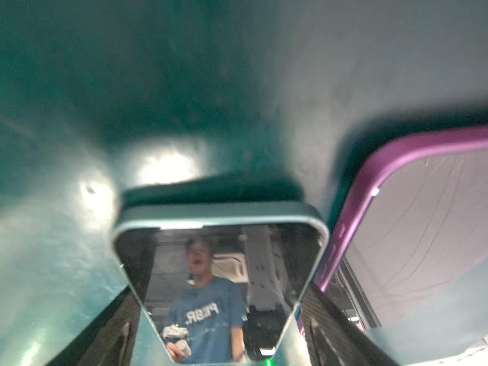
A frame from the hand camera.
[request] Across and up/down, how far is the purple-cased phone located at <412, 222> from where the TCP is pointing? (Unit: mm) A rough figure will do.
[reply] 72 millimetres right, 39 millimetres up
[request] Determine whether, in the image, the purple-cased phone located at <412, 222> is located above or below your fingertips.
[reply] above
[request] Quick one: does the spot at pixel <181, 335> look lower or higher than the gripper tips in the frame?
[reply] lower
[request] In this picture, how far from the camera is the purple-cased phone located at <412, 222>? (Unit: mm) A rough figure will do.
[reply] 76 millimetres
